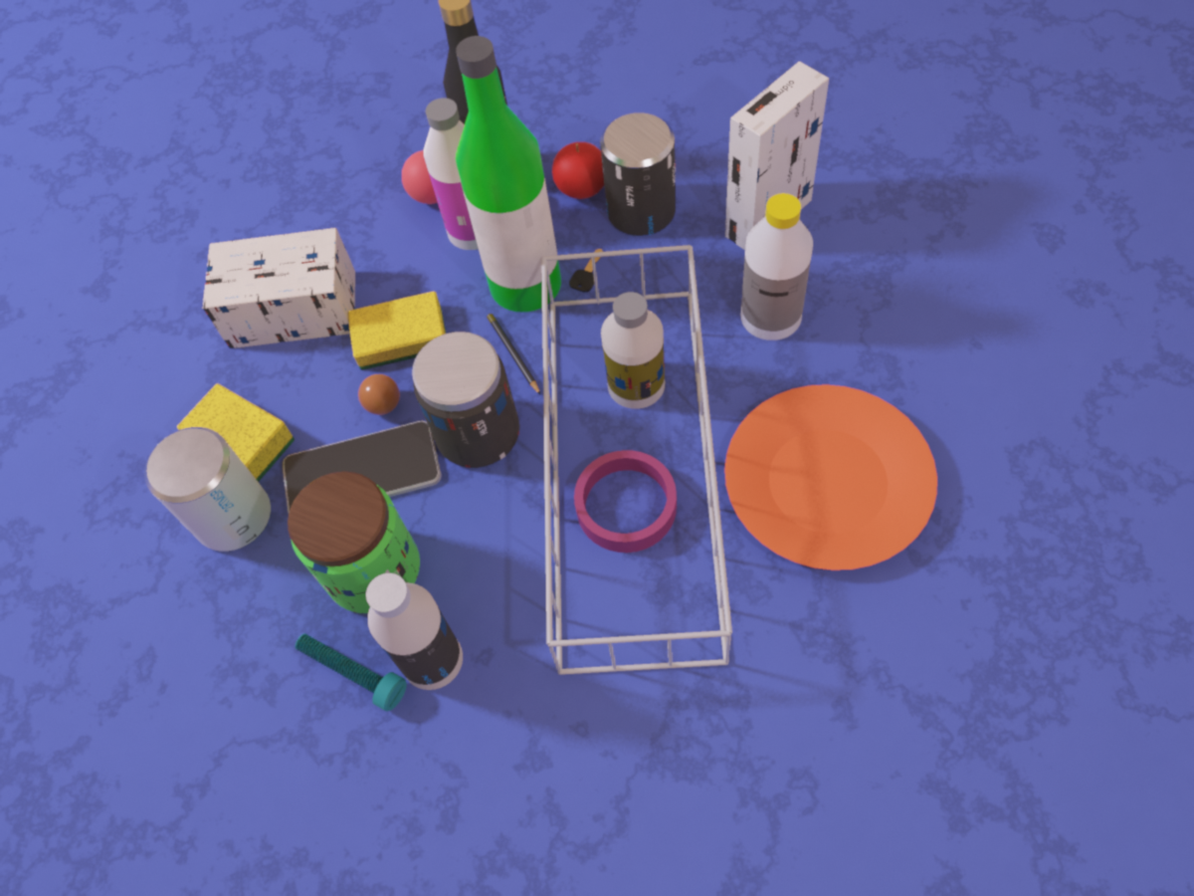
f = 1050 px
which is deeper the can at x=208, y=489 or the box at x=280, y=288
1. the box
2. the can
1. the box
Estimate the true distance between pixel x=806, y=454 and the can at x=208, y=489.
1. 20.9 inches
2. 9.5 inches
1. 20.9 inches
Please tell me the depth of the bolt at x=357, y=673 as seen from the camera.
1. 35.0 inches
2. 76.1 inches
1. 35.0 inches
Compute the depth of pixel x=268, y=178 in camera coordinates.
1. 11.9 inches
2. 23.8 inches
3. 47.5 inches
3. 47.5 inches
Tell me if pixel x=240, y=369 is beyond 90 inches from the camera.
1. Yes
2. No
2. No
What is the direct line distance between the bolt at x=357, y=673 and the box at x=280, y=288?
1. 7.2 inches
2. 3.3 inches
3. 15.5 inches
3. 15.5 inches
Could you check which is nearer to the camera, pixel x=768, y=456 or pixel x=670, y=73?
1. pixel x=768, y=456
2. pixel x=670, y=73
1. pixel x=768, y=456
